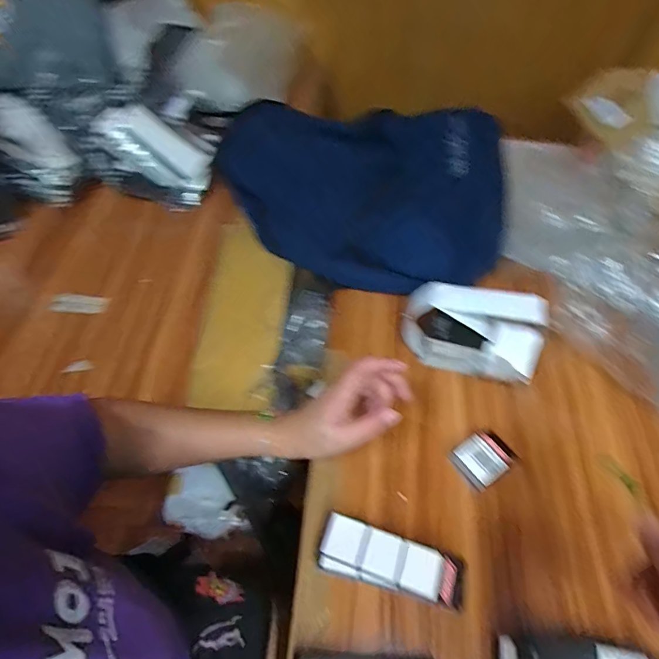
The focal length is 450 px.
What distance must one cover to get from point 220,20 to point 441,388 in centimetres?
69.1

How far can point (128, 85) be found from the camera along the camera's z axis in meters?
0.698

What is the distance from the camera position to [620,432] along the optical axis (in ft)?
1.634

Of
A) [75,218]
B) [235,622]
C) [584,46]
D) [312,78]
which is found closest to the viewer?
[235,622]

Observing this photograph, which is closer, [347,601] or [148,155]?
[347,601]

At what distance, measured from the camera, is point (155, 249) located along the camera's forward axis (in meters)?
0.655

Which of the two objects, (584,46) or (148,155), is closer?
(148,155)

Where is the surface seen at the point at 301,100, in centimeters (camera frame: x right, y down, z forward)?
(-6.2, -49.9, 97.0)

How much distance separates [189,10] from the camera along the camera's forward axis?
84.9 centimetres

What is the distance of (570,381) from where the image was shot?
533 mm

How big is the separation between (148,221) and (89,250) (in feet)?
0.314

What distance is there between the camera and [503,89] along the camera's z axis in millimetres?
1154

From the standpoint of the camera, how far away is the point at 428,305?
47.8 centimetres

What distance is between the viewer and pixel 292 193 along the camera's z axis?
0.829 meters

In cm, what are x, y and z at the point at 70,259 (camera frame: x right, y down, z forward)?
(-38.6, -10.4, 66.3)

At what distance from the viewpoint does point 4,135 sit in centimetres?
63.5

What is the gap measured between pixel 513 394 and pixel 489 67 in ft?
3.110

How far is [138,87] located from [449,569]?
2.626 ft

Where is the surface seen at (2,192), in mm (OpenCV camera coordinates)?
(-468, -196, 636)

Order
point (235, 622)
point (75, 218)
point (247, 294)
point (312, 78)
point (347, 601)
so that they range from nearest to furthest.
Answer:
point (347, 601)
point (235, 622)
point (247, 294)
point (75, 218)
point (312, 78)

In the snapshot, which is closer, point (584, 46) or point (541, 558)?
point (541, 558)

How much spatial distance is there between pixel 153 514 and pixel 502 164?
123.3 centimetres

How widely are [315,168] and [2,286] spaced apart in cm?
53.8
